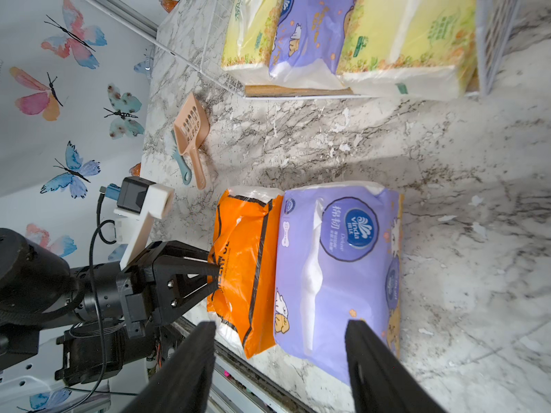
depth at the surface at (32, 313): 7.9 inches.
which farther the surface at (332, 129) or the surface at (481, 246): The surface at (332, 129).
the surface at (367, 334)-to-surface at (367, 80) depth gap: 4.1 inches.
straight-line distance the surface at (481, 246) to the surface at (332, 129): 6.5 inches.
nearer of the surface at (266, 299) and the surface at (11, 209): The surface at (266, 299).
